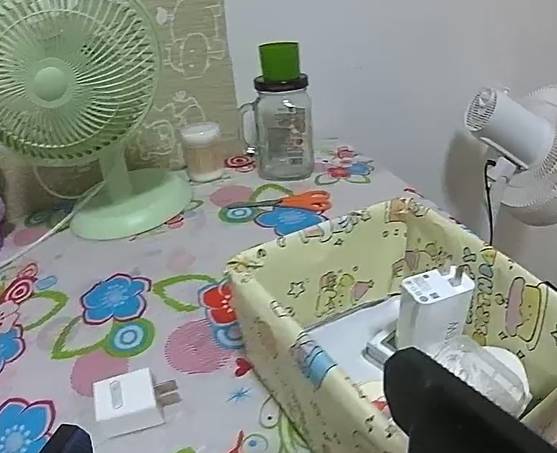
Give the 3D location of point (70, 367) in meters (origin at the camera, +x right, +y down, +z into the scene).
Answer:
(-0.177, 0.115, 0.334)

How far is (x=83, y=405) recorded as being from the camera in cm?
29.9

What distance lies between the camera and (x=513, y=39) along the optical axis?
0.816m

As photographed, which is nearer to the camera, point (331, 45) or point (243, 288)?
point (243, 288)

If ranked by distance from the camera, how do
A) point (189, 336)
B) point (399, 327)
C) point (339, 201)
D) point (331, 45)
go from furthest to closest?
point (331, 45) → point (339, 201) → point (189, 336) → point (399, 327)

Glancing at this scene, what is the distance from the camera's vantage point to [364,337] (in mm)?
330

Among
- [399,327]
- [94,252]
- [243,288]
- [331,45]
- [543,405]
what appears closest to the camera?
[543,405]

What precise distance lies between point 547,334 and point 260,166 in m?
0.446

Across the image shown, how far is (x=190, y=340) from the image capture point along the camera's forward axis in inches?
14.00

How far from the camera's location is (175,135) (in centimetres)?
66.9

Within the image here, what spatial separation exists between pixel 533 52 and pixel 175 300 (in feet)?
3.122

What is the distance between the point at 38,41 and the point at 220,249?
291mm

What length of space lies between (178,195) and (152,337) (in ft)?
0.818

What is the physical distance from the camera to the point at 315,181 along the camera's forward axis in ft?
1.973

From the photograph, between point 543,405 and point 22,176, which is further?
point 22,176

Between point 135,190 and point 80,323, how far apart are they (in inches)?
9.40

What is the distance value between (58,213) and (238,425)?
46.0 centimetres

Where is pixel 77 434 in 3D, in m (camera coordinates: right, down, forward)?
(-0.050, 0.050, 0.093)

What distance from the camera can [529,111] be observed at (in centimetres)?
69.9

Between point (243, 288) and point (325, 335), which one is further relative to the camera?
point (325, 335)

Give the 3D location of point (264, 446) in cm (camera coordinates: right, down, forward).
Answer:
(-0.9, 14.3, 26.3)

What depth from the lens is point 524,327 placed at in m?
0.249

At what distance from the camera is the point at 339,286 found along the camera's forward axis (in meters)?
0.328
